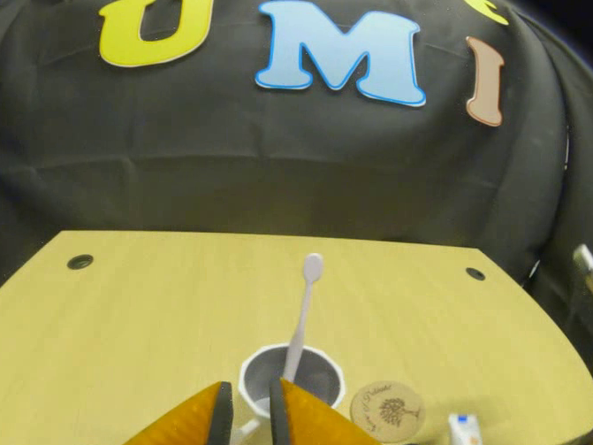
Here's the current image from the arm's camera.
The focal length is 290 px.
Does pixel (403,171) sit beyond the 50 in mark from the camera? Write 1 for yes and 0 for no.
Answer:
0
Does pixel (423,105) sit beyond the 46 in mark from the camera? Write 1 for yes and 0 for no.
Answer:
0
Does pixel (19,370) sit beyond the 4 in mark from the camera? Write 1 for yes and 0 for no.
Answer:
1
